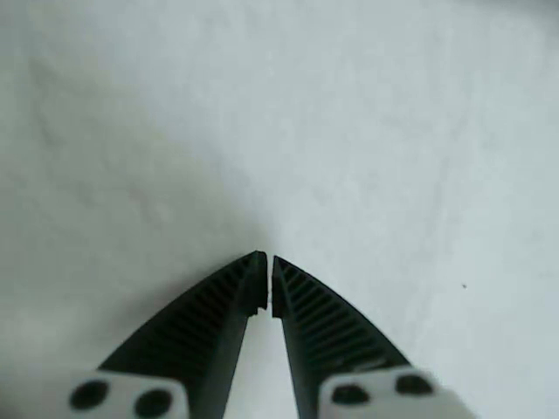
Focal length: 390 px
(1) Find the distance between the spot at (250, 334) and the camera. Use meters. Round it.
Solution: around 0.13 m
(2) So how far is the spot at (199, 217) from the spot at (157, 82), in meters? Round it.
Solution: around 0.04 m
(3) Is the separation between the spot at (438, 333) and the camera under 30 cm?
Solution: yes
